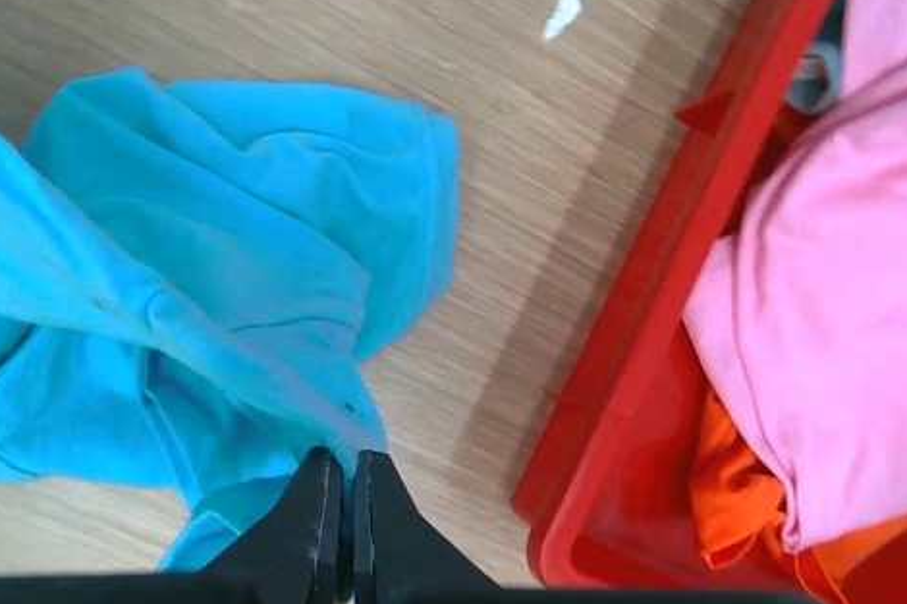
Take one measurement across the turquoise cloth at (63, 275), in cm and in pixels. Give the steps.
Physical size ≈ 16.3 cm
Edge pixels: (20, 480), (105, 76)
Size in the image = sqrt((105 - 20)^2 + (480 - 76)^2) = 413 px
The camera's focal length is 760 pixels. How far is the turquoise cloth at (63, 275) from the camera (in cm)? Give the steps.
Distance = focal length * physical size / size in the image = 760 * 16.3 / 413 = 30.0 cm
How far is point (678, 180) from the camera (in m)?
0.349
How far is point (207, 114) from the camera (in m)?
0.310
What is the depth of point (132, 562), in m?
0.336
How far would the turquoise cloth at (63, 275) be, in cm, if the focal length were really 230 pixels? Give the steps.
Distance = focal length * physical size / size in the image = 230 * 16.3 / 413 = 9.1 cm
